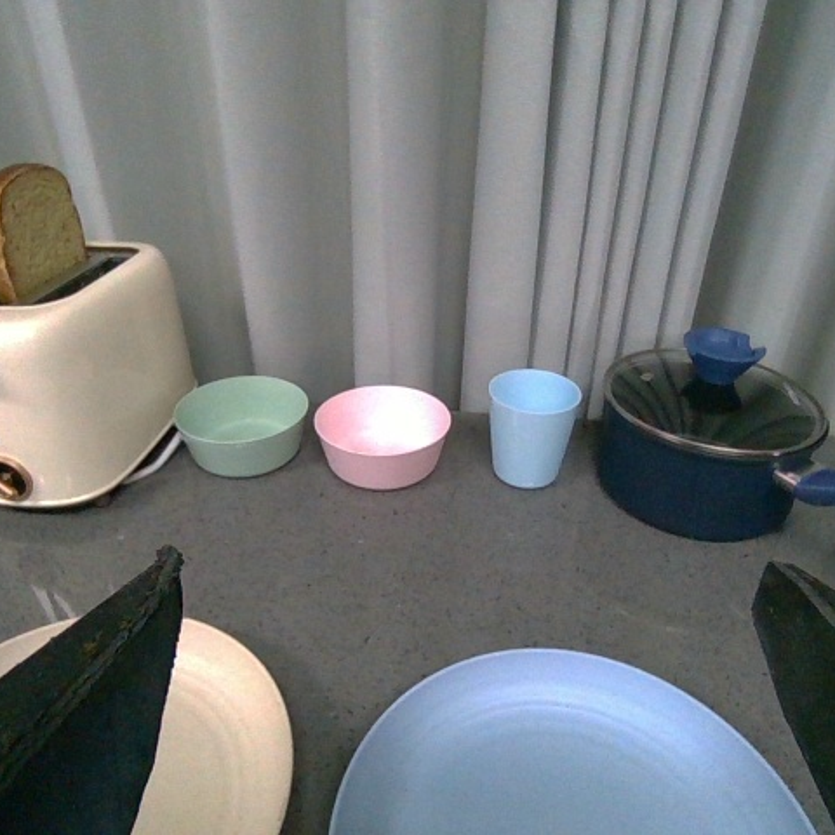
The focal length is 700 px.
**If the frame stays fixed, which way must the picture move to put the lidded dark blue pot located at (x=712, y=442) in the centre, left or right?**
Left.

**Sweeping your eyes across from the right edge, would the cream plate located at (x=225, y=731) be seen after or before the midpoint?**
After.

